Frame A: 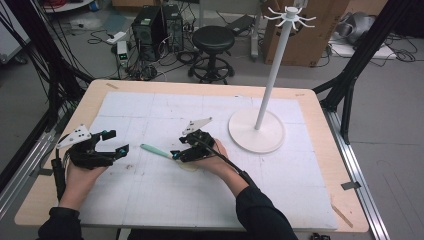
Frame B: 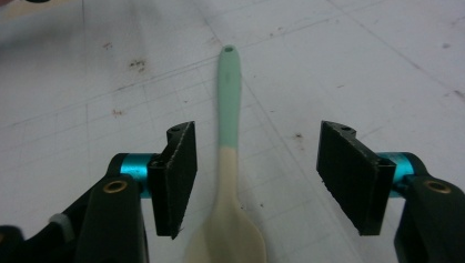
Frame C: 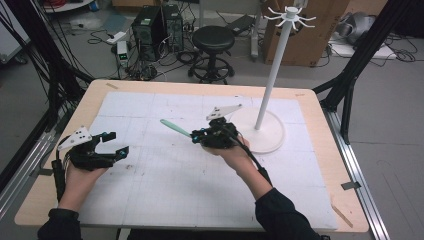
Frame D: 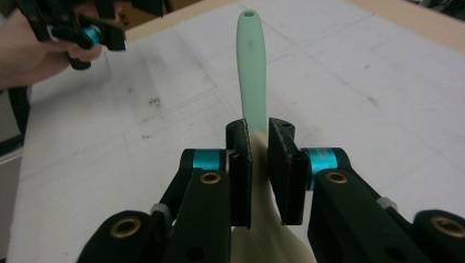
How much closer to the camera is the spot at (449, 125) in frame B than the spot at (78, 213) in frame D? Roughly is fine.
7 centimetres
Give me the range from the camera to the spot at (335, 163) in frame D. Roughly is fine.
approximately 8 centimetres
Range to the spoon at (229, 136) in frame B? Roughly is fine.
approximately 17 centimetres
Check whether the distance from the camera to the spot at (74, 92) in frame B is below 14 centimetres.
no
